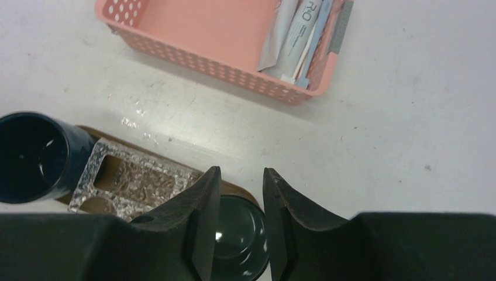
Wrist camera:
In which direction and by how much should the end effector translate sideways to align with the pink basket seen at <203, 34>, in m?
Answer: Left by 0.062m.
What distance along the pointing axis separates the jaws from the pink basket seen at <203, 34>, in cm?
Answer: 29.5cm.
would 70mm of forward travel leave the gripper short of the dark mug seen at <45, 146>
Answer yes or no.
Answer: Yes.
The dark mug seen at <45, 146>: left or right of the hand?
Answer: Left.
